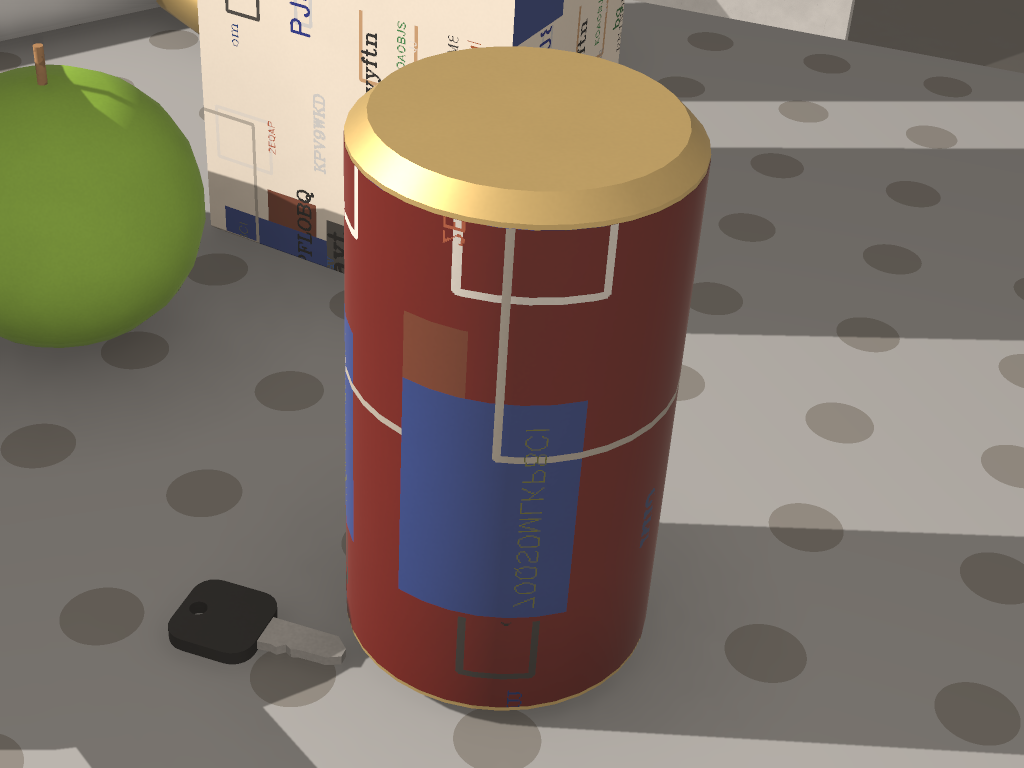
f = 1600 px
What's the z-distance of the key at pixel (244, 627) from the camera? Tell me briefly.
Looks like 34.3 centimetres.
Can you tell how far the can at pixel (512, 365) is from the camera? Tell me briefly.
27.7 centimetres.
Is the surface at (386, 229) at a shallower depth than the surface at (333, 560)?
yes
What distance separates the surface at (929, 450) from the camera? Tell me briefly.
Somewhere near 41.4 centimetres.
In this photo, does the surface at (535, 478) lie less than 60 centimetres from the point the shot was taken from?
yes
